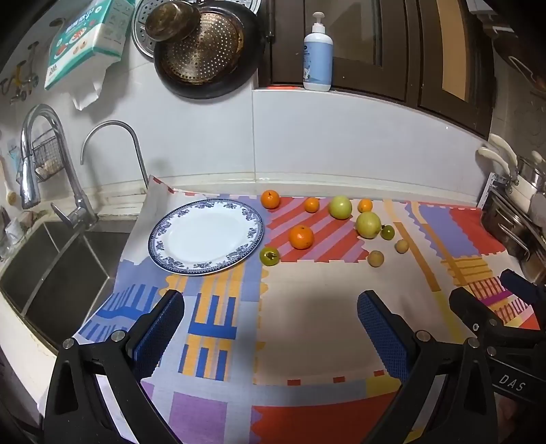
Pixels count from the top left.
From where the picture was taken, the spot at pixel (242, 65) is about 28.9 centimeters away.
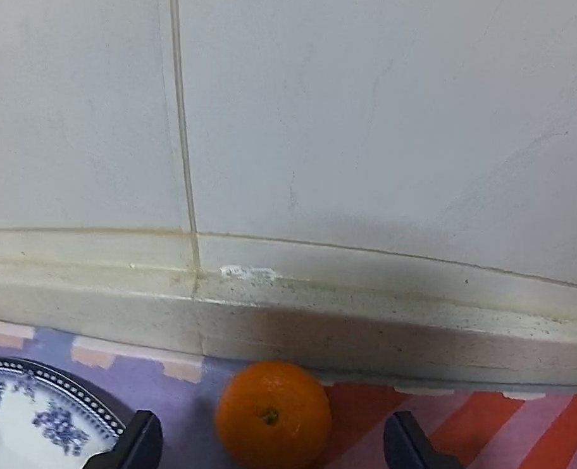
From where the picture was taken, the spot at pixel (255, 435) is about 11.1 centimeters away.
